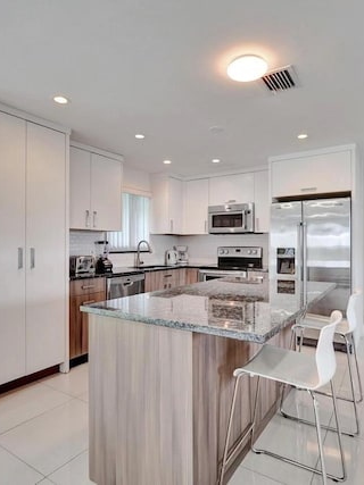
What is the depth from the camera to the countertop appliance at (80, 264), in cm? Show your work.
Edge pixels: (69, 265), (94, 265)
Actual span across the view ≈ 29.8 cm
Apparent span = 94 - 69 = 25 px
Focal length ≈ 310 px
Depth = focal length · actual span / apparent span = 310 · 29.8 / 25 = 369.5 cm
